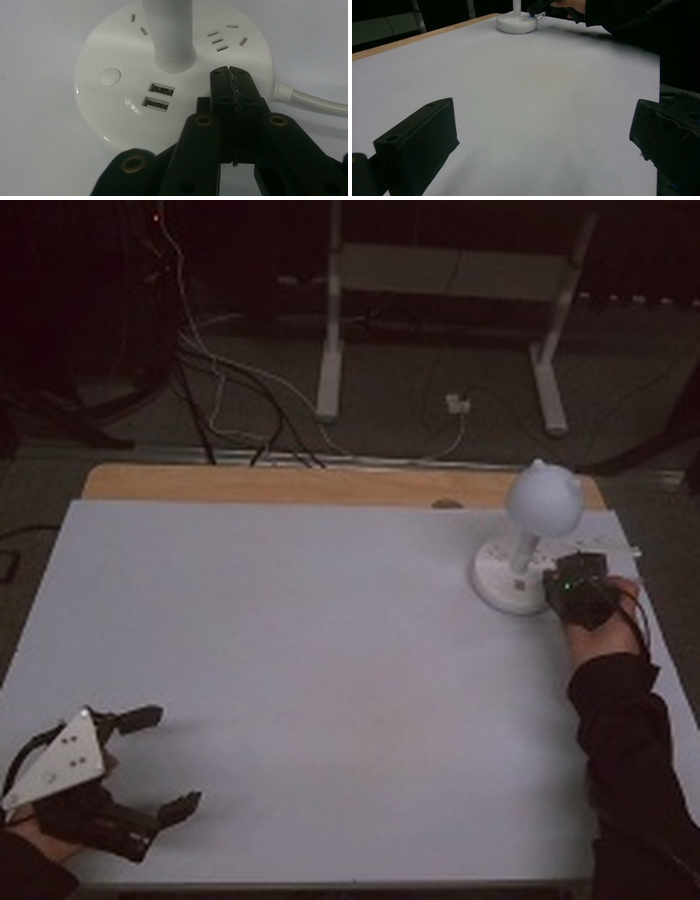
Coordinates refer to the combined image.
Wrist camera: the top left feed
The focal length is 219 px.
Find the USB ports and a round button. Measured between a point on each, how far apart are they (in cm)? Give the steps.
USB ports: at (161, 90), depth ≈ 11.9 cm
Round button: at (108, 76), depth ≈ 12.3 cm
Difference across the image ≈ 3.2 cm
Depth difference = 12.3 - 11.9 = 0.4 cm
Distance = sqrt(difference across the image^2 + depth difference^2) = sqrt(3.2^2 + 0.4^2) = 3.2 cm
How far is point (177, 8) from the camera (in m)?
0.09
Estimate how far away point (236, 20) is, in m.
0.15
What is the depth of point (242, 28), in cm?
14.6
